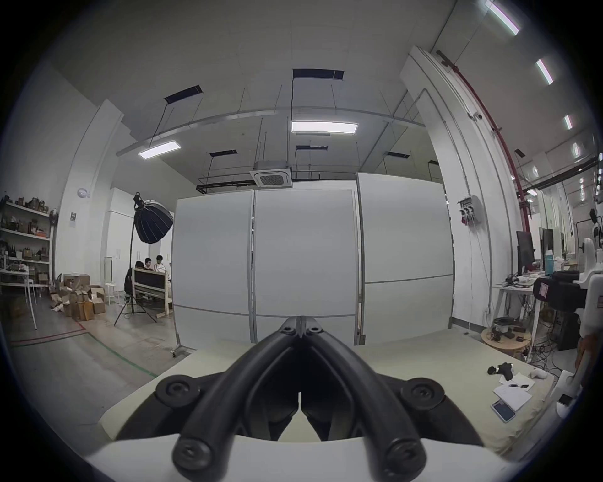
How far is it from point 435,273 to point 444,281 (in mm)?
179

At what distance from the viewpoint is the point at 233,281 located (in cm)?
160.0

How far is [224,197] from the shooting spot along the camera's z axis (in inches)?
67.24

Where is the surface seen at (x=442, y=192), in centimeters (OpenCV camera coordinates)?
(170.1, -59.5, 168.2)

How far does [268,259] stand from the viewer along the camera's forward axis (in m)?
1.623

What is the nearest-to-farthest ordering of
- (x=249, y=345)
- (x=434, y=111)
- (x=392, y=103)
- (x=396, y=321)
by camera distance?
1. (x=249, y=345)
2. (x=396, y=321)
3. (x=434, y=111)
4. (x=392, y=103)

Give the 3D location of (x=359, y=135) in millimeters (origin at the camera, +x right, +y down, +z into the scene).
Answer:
(2157, -3980, 5719)

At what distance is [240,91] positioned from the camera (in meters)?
3.452

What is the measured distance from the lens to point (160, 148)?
276.7cm

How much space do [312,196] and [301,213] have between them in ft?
0.673

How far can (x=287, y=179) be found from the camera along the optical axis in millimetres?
4845

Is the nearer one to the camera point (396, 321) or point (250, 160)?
point (396, 321)

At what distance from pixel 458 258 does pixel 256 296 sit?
2895 millimetres

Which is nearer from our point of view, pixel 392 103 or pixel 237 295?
pixel 237 295

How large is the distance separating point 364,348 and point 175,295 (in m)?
1.918

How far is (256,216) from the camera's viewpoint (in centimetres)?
167.7

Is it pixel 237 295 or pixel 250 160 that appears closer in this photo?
pixel 237 295

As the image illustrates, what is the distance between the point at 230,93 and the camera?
11.378 ft

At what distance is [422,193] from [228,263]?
220.8cm

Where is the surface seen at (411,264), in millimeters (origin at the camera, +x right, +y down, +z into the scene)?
(1104, 231, 1581)

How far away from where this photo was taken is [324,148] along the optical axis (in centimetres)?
663.8

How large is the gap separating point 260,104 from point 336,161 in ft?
14.774

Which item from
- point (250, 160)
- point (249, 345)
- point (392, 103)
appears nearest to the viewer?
point (249, 345)
